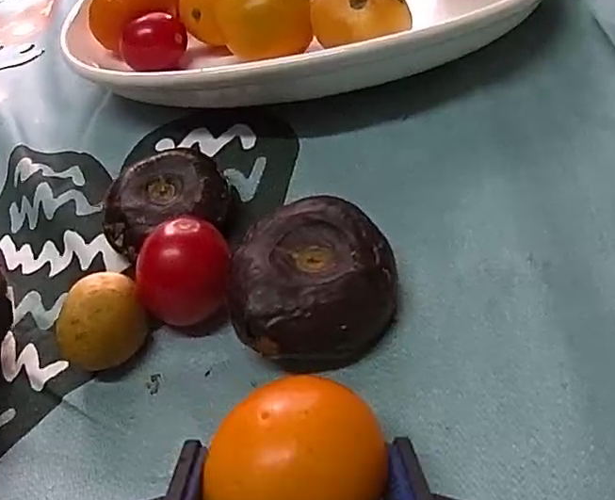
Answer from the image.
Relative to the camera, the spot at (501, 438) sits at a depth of 119 mm.
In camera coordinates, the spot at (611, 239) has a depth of 149 mm.
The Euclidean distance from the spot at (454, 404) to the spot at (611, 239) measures 68 mm.
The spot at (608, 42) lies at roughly 209 mm from the camera.
